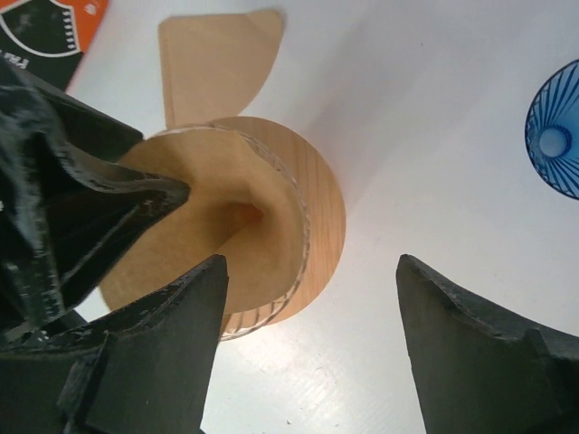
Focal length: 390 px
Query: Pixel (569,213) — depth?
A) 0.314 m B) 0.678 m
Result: A
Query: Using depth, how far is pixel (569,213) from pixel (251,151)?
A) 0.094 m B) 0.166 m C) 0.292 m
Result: C
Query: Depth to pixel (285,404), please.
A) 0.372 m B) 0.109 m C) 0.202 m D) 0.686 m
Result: A
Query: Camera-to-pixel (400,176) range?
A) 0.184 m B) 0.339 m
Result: B
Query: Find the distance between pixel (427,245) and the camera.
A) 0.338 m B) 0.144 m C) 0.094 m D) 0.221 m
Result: A
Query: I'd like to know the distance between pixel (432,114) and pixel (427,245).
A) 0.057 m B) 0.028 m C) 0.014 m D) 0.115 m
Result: D
